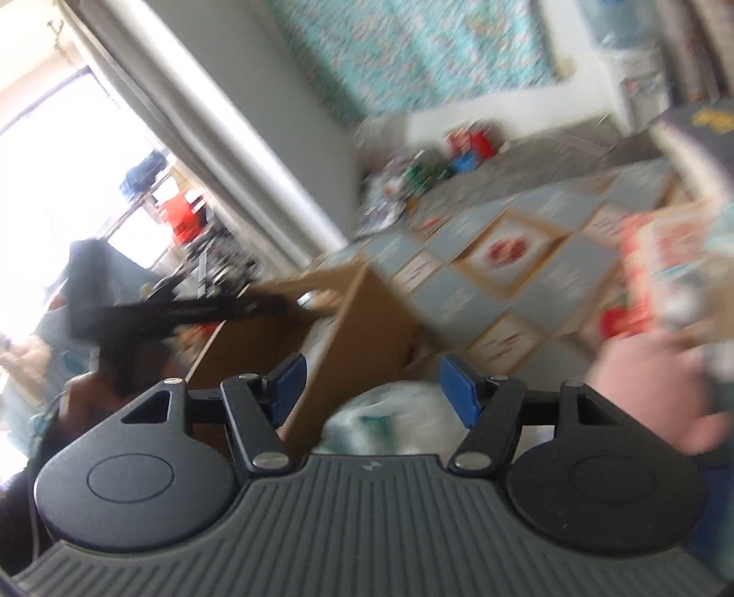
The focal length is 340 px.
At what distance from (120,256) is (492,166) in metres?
2.472

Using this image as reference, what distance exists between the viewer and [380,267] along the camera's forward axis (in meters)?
0.611

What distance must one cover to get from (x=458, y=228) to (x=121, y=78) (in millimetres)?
1734

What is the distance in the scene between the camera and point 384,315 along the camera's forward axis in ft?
1.337

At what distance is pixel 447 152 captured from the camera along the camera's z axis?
1.826 m

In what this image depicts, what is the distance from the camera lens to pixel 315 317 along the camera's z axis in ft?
1.786

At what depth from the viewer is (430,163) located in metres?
1.820

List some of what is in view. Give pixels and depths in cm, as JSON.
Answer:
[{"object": "box", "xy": [358, 331], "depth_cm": 37.3}, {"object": "white bag", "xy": [395, 423], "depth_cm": 25.6}]

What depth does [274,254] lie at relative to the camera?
1864 millimetres

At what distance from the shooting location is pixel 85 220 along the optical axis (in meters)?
1.964

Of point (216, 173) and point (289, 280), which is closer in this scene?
point (289, 280)

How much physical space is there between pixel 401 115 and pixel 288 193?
75.0 centimetres

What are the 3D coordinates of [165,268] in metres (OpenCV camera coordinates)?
(-1.590, -0.088, 2.336)

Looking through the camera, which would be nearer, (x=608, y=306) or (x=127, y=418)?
(x=127, y=418)

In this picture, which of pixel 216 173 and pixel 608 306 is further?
pixel 216 173

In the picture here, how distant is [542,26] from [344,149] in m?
1.283

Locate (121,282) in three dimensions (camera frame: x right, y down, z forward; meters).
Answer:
(-1.775, 0.014, 1.983)

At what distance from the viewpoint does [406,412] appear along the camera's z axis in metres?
0.258
